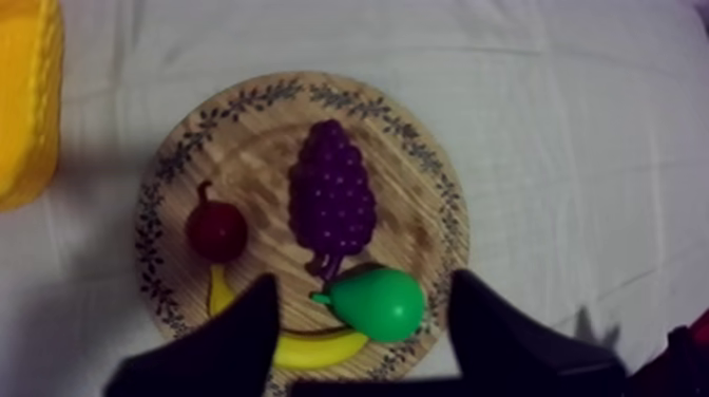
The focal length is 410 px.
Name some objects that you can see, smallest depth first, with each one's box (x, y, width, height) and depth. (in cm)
1. yellow plastic basket: [0, 0, 63, 211], 29.6 cm
2. red toy cherry: [186, 181, 62, 82], 31.4 cm
3. yellow toy banana: [209, 265, 159, 105], 33.1 cm
4. purple toy grapes: [289, 119, 88, 162], 33.4 cm
5. green toy pear: [311, 267, 113, 75], 33.7 cm
6. round wooden plate: [135, 72, 333, 324], 36.2 cm

